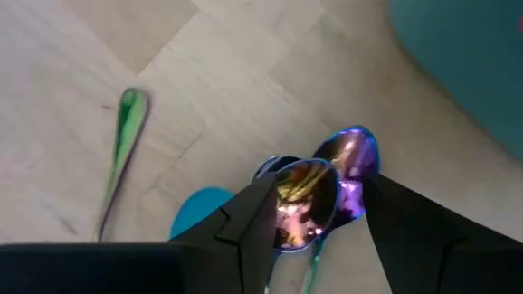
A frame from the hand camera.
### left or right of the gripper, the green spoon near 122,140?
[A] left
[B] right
A

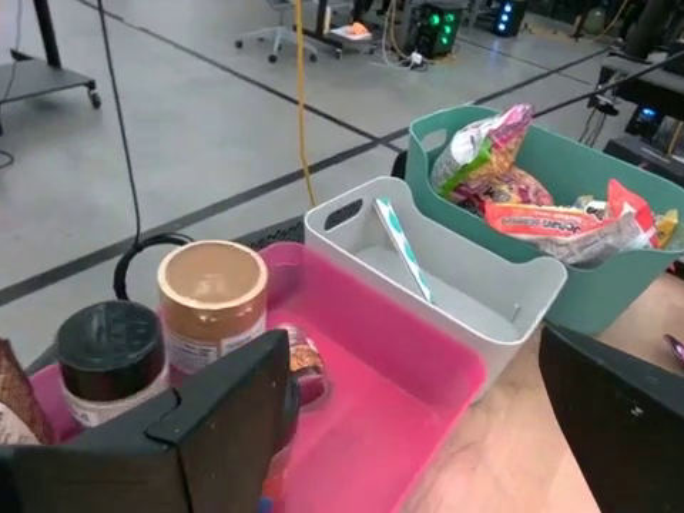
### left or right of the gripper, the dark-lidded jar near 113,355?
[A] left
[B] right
A

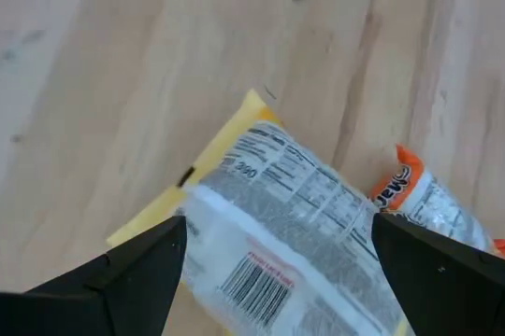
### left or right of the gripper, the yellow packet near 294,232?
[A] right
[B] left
A

